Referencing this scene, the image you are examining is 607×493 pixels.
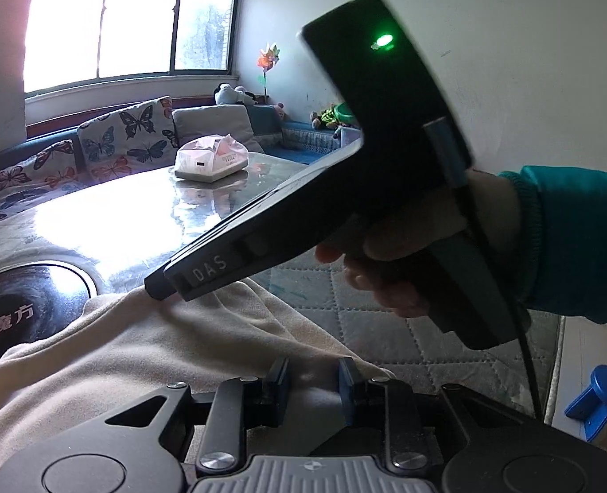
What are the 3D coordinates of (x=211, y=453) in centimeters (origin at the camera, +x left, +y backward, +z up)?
(2.0, -5.8, -4.3)

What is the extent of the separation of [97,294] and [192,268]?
0.549 ft

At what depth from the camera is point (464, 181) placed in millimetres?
100

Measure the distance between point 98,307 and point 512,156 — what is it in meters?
2.160

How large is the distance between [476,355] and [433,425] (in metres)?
0.148

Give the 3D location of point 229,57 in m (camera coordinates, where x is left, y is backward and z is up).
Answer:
(0.761, -2.920, 1.953)

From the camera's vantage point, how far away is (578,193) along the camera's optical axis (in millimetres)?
125

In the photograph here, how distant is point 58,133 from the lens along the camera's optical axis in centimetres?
137.2

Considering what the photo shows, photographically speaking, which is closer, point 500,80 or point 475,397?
point 475,397

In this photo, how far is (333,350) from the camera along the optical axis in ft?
0.576

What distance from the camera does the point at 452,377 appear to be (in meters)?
0.183

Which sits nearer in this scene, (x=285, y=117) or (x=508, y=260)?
(x=508, y=260)

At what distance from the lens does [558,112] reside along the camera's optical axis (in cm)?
139.5

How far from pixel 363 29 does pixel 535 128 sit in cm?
209.4

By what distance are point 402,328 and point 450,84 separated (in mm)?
2139

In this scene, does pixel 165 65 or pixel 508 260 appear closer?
pixel 508 260

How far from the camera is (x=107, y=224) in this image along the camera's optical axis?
364 mm

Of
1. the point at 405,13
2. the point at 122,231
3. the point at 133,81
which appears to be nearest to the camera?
the point at 122,231

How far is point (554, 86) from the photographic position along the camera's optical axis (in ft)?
4.435

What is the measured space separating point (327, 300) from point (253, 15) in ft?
10.964

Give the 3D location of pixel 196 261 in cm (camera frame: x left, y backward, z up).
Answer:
(4.4, -13.0, -0.6)

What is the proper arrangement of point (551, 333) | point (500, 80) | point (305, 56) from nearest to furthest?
1. point (551, 333)
2. point (500, 80)
3. point (305, 56)

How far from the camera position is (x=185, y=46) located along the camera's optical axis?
100.05 inches
